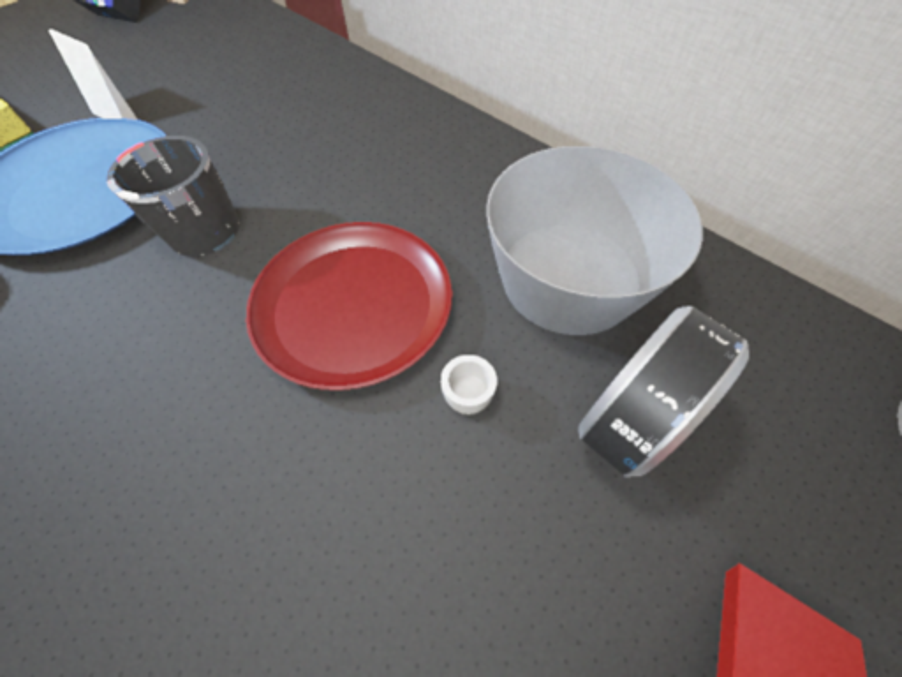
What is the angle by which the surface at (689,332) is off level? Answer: 9°
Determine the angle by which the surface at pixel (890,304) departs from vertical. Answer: 0°
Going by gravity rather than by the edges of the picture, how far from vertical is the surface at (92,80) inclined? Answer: 12°
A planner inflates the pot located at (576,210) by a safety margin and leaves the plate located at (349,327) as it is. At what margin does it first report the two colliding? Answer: 3cm
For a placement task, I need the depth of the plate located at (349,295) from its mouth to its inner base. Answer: 1cm
